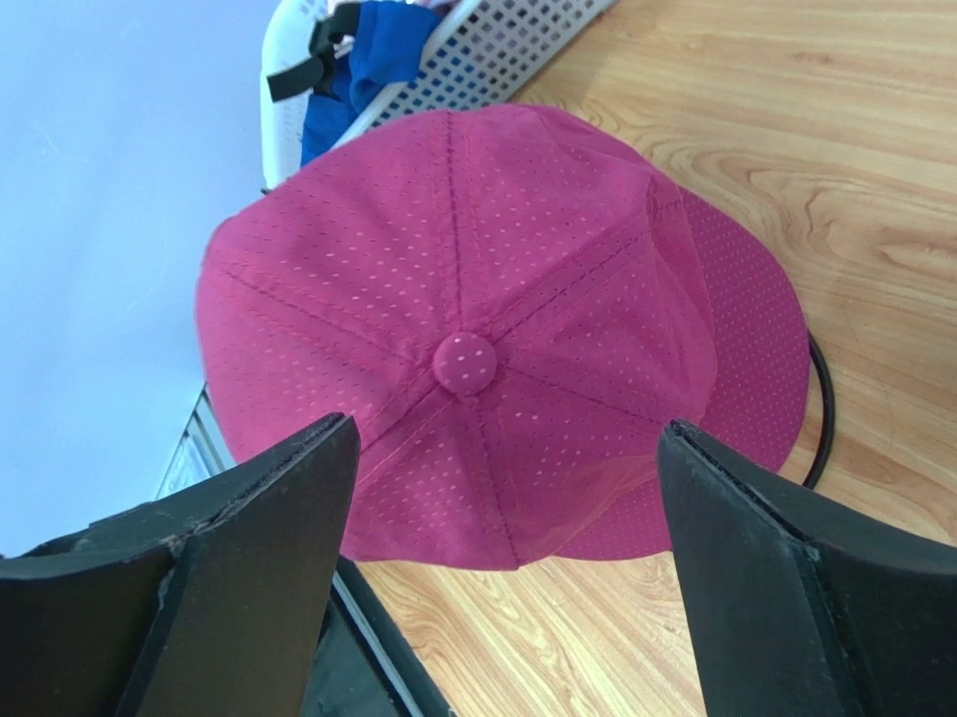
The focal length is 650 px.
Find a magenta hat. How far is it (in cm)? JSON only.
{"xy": [478, 290], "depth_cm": 16.2}
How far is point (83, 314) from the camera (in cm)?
68.4
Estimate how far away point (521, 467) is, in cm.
17.2
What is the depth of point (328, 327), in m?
0.163
